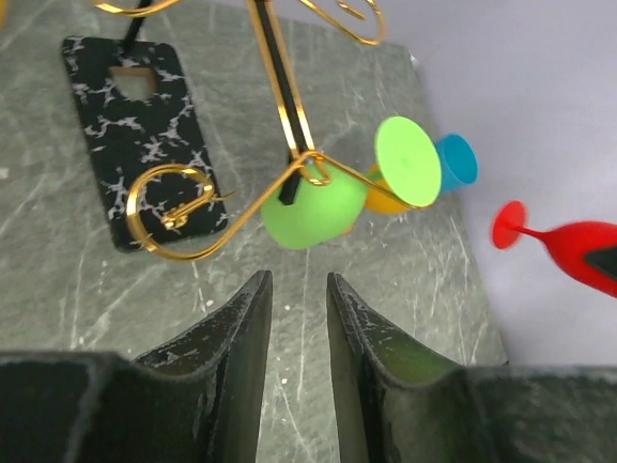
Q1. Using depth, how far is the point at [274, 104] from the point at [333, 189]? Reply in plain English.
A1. 33.4 cm

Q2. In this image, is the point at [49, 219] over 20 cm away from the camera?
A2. Yes.

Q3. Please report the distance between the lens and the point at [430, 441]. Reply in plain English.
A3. Its depth is about 4.1 cm.

